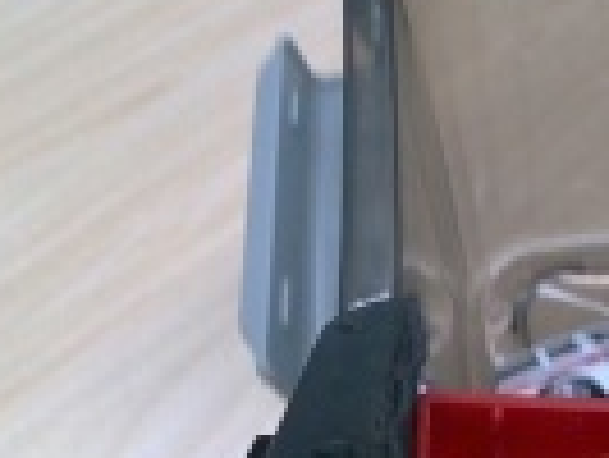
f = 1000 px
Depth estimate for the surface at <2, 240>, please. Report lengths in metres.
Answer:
Maybe 0.371 metres.
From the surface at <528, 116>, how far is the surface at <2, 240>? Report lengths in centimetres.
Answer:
Around 19.0 centimetres.
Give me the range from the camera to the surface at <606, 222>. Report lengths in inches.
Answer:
About 12.8 inches.
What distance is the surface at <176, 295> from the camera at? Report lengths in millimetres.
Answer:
Roughly 341 millimetres from the viewpoint.
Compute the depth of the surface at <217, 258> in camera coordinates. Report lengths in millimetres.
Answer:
348 millimetres from the camera.
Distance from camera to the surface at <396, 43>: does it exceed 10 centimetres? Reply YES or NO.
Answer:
YES
